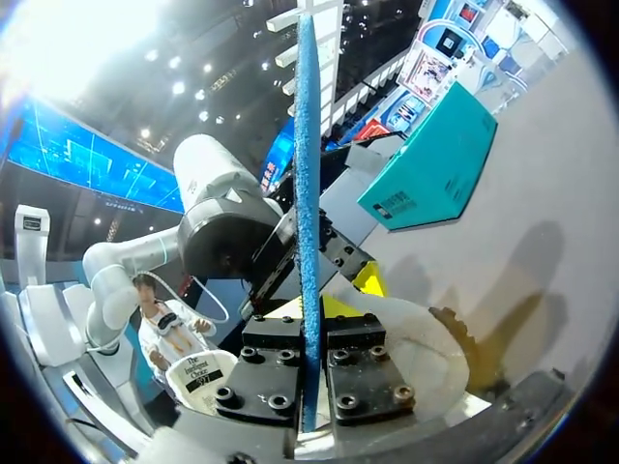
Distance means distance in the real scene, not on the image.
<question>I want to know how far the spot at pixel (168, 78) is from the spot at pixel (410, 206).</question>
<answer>554 cm</answer>
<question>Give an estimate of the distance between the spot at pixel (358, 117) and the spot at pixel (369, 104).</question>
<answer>76 cm</answer>
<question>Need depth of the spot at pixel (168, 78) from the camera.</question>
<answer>296 cm</answer>
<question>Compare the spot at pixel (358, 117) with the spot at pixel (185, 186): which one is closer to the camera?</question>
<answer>the spot at pixel (185, 186)</answer>
